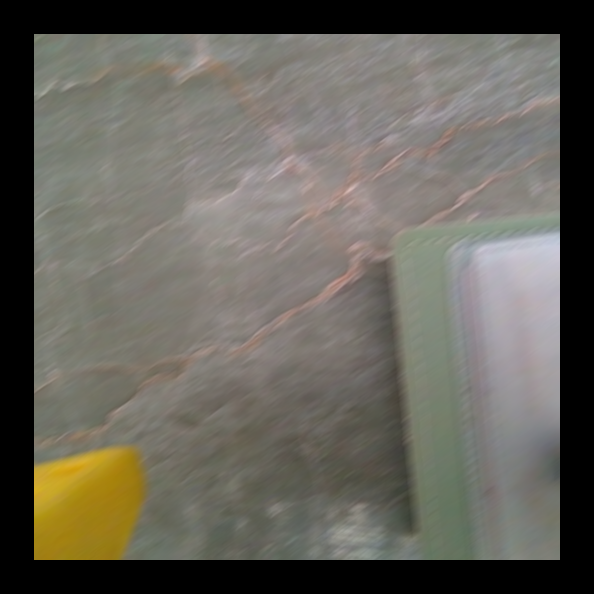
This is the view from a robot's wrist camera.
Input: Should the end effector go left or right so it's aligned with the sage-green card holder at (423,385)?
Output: Right, I think.
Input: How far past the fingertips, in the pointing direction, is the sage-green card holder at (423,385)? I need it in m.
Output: 0.017 meters ahead.
